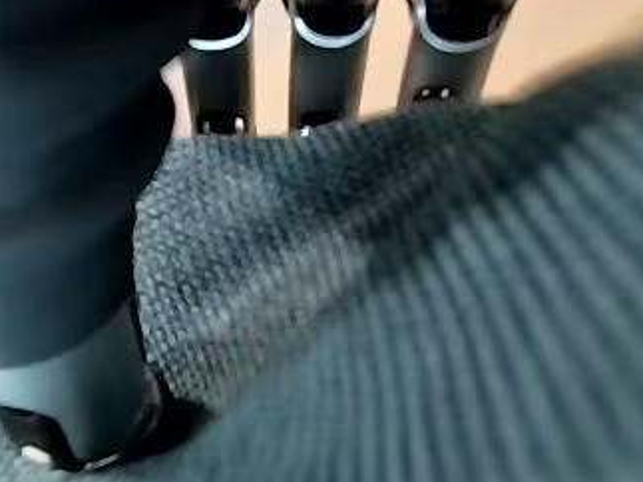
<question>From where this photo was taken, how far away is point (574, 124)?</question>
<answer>8.4 cm</answer>
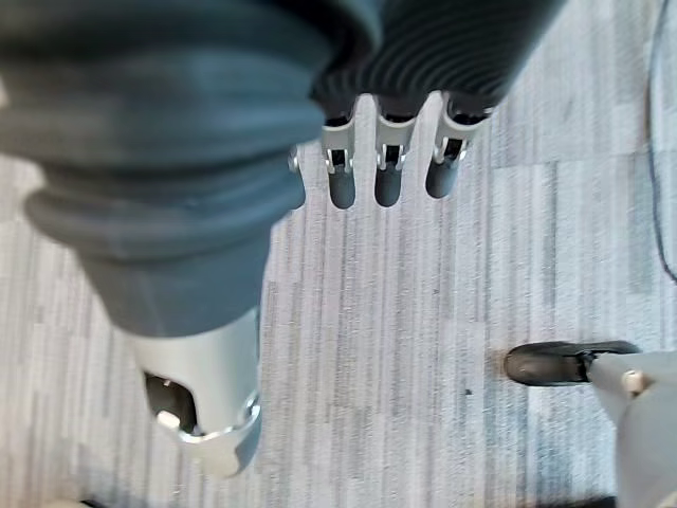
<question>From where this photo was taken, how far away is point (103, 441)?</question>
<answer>96.4 cm</answer>
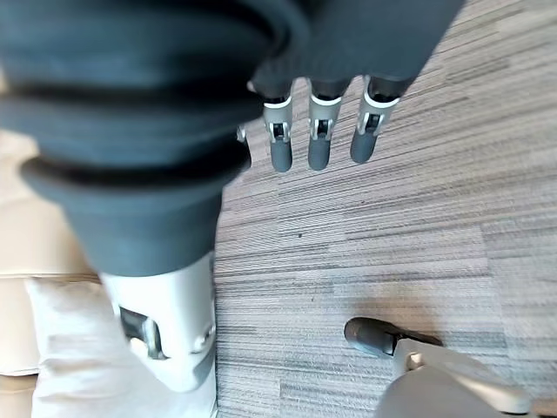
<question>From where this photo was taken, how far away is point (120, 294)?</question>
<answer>8.4 cm</answer>
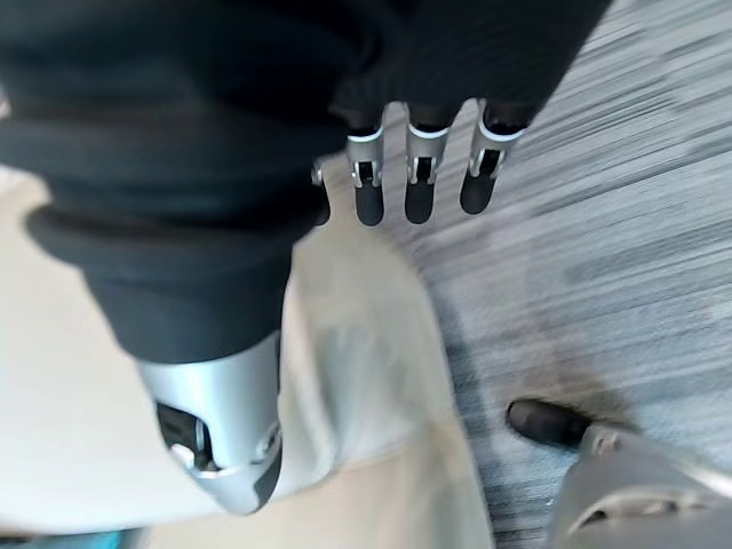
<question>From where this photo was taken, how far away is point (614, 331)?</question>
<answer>53.9 cm</answer>
